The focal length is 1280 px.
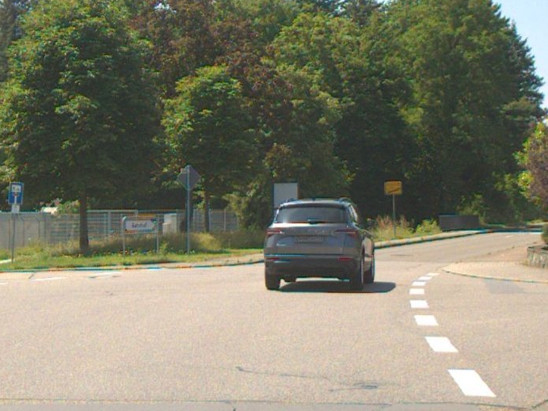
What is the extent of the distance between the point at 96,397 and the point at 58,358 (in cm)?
255

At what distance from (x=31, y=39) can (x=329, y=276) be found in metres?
27.2

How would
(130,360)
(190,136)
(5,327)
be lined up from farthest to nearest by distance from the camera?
1. (190,136)
2. (5,327)
3. (130,360)

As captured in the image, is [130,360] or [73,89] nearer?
[130,360]

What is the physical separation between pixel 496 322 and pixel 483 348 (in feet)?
9.86

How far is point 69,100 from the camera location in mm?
45530

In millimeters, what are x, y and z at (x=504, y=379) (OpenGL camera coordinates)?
(2023, -1469, -11545)

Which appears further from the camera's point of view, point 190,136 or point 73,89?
point 190,136

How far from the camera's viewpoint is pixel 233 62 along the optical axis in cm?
5352

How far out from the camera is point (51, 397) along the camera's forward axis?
10.3 meters

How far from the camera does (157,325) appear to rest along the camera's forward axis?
16.4m

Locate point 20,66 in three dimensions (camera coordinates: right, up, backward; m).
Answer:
(-9.13, 4.80, -45.55)

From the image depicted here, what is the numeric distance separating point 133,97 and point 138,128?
1545mm

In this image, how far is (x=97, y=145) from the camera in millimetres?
45172

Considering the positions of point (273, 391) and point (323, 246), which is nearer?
point (273, 391)

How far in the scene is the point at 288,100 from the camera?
5840 centimetres

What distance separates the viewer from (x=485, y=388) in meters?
11.1

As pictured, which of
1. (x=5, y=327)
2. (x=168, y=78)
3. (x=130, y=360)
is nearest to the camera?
(x=130, y=360)

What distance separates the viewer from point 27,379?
11.1 meters

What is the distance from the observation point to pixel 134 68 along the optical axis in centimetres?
4620

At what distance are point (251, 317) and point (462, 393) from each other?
6.93 meters

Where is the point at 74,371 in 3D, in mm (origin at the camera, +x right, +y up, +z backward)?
(-1859, -1473, -11808)

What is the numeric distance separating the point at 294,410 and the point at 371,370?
214 centimetres
